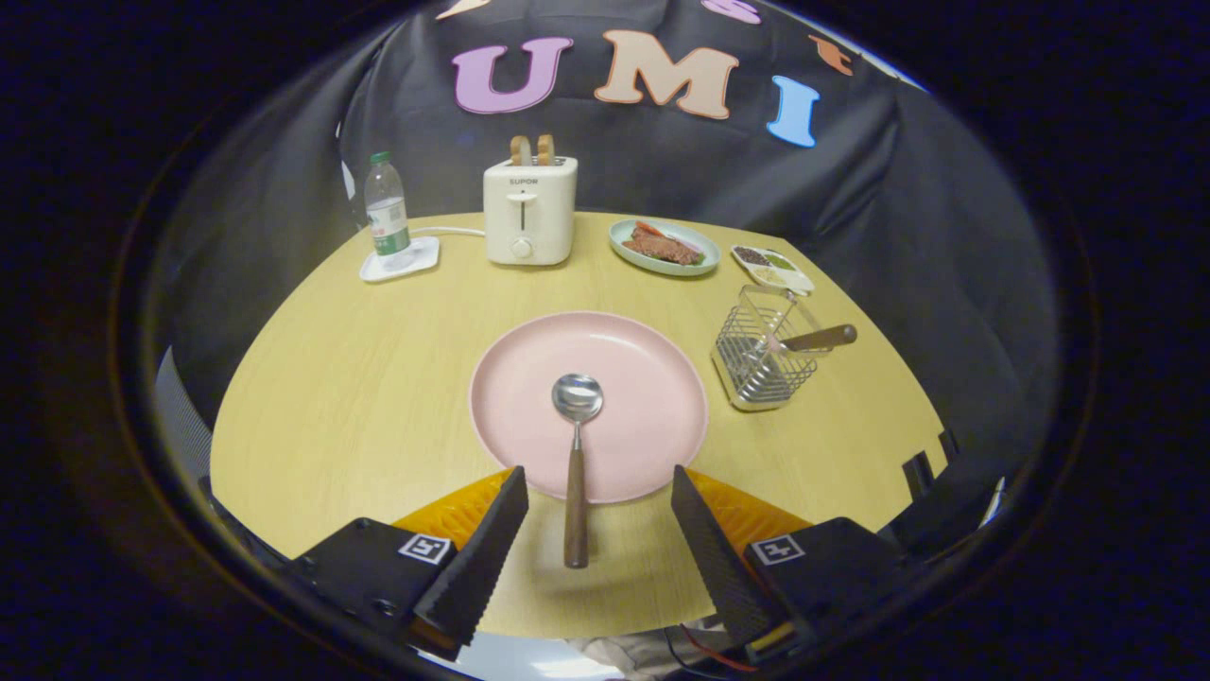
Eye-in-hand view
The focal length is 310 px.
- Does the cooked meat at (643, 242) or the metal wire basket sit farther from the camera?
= cooked meat
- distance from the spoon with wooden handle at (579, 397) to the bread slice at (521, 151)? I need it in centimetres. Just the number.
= 41.0
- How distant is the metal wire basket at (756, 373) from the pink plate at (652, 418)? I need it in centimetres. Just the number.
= 10.9
